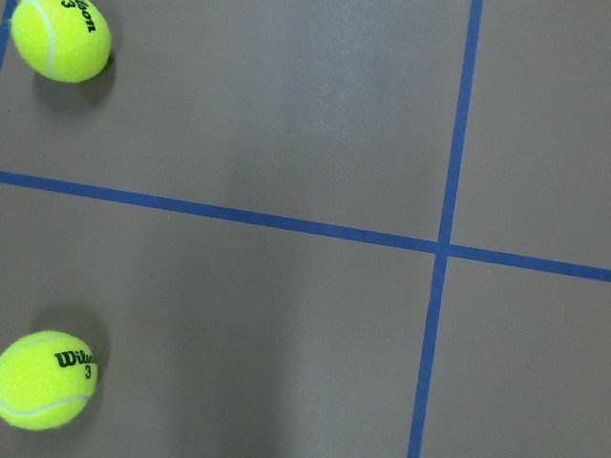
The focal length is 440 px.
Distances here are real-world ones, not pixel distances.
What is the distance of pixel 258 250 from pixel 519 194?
22.7 cm

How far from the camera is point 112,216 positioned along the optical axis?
371 millimetres

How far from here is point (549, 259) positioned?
0.371 m

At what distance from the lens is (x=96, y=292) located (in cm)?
36.6

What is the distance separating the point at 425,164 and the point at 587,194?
141 mm

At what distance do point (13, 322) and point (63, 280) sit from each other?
0.053m

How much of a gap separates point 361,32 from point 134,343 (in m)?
0.328

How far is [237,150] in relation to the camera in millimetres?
377

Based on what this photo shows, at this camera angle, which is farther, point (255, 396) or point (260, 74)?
point (260, 74)

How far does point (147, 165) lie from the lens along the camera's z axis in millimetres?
375

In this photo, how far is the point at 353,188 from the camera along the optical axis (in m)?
0.375

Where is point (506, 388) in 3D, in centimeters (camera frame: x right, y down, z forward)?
(16.5, 13.3, 36.2)

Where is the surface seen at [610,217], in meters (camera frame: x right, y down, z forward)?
(0.259, -0.009, 0.373)

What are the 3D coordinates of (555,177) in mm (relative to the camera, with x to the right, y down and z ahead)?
(214, -42, 376)

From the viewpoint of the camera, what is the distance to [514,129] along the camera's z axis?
1.246 feet

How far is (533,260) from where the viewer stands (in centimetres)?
37.0

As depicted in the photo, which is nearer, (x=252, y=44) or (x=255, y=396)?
(x=255, y=396)

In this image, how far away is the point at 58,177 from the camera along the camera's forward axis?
37.4 cm

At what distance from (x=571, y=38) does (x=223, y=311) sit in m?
0.385

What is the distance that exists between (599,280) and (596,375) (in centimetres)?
7.9
